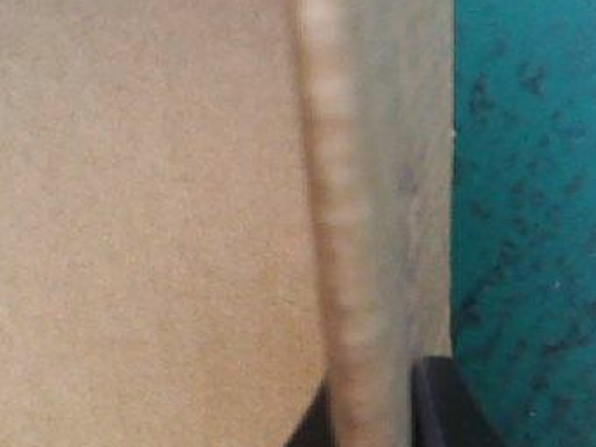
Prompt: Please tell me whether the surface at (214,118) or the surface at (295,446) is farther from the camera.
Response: The surface at (214,118).

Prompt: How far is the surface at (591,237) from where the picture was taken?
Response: Approx. 8 in.

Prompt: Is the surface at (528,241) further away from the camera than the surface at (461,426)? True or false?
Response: True.

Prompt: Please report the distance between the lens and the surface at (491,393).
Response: Approx. 9 in.

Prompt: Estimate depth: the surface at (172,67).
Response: Approx. 7 in.

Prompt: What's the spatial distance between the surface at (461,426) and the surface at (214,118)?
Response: Approx. 3 in.

